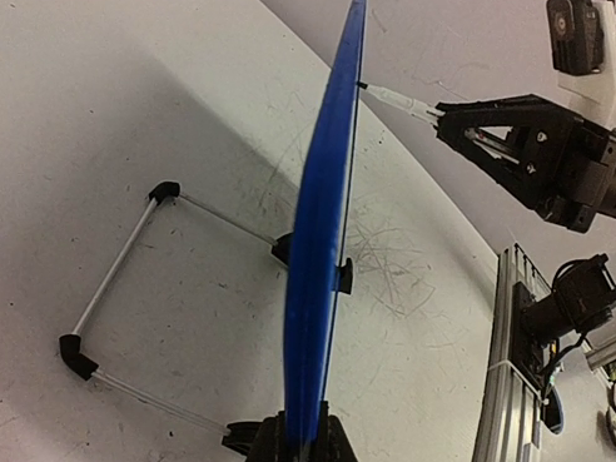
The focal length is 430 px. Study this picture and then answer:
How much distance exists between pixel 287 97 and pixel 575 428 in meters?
0.641

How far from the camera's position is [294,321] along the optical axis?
0.065 metres

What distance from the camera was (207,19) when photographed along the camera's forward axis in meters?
0.510

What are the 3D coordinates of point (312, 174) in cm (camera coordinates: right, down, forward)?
(0.1, -0.8, 6.2)

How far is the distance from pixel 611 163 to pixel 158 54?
1.337 feet

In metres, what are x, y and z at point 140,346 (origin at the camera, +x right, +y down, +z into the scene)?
(-0.095, 0.067, 0.226)

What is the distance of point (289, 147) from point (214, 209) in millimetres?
152

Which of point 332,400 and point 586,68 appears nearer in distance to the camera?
point 586,68

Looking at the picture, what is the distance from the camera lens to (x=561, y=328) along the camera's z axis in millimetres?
500

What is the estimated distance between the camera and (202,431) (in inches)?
8.63

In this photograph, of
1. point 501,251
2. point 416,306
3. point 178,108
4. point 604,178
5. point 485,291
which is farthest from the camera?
point 501,251

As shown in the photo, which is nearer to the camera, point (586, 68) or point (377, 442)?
point (586, 68)

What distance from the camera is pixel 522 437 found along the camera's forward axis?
0.392m

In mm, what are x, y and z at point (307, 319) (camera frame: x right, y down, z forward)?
(0, 14, 64)

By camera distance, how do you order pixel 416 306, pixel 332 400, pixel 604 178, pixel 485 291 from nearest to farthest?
pixel 604 178 < pixel 332 400 < pixel 416 306 < pixel 485 291

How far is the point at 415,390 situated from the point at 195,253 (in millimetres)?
223

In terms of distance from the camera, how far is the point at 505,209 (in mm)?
667

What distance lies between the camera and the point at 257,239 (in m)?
0.338

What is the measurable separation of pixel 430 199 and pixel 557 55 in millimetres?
398

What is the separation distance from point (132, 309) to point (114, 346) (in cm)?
2.7

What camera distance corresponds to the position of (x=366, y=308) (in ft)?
1.233

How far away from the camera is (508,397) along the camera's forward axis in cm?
42.3

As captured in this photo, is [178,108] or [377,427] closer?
[377,427]
